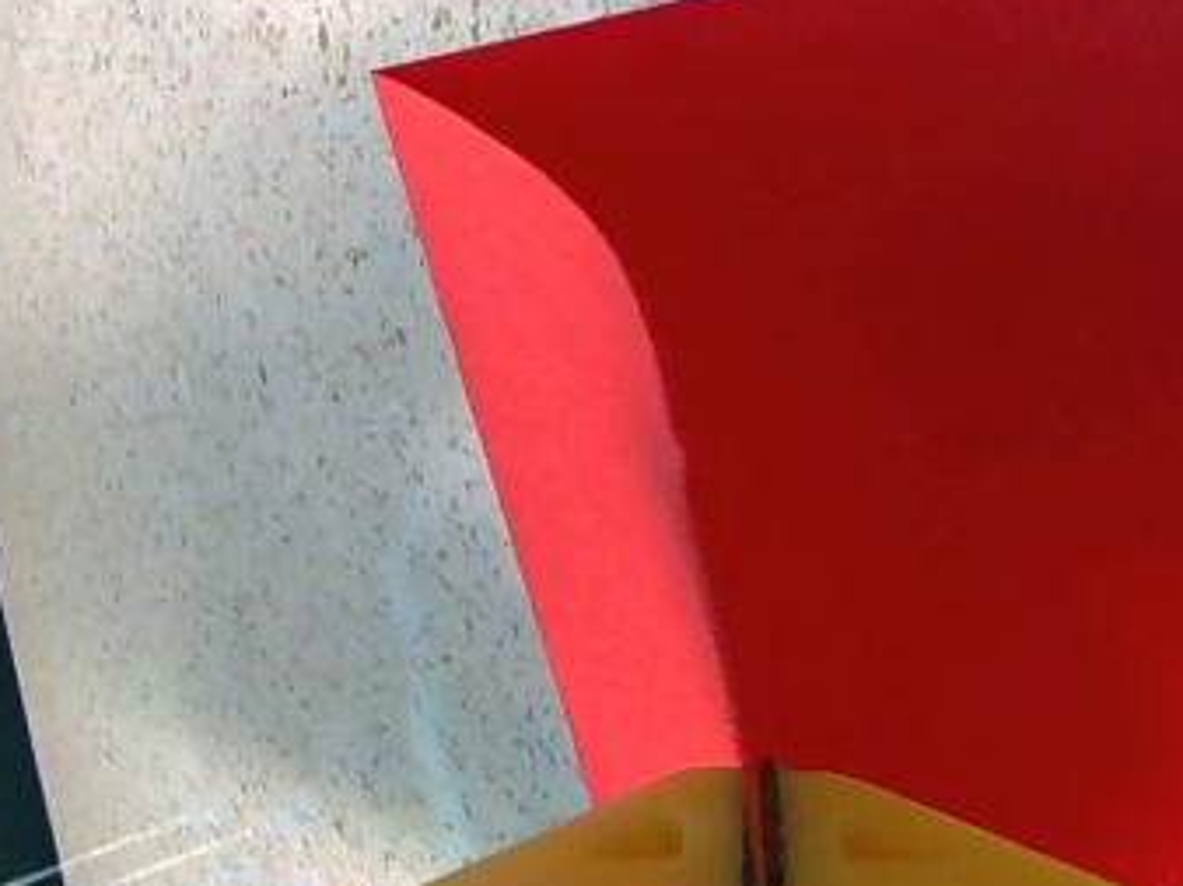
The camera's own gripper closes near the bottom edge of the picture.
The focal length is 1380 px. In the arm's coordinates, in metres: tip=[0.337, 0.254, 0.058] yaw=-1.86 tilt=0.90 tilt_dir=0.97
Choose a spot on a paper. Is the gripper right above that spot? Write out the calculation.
Paper: pixel (1023, 397)
Where the gripper would land: (1080, 690)
Gap right in the picture ≈ -0.005 m
Gap up in the picture ≈ 0.026 m
Picture right, in the arm's axes = (cos(yaw), sin(yaw)) = (cos(-1.86), sin(-1.86)) = (-0.285, -0.958)
Picture up, in the arm's axes = (-sin(yaw), cos(yaw)) = (0.958, -0.285)
Move = gap right × picture right + gap up × picture up = -0.005 × (-0.285, -0.958) + 0.026 × (0.958, -0.285) = (0.026, -0.003) m
New position = tip + move = (0.337, 0.254) + (0.026, -0.003) = (0.363, 0.251) m
Length of the move = √(0.026² + (-0.003)²) = 0.026 m
Lined up (within 0.02 m)? 0.026 ≥ 0.02, so no
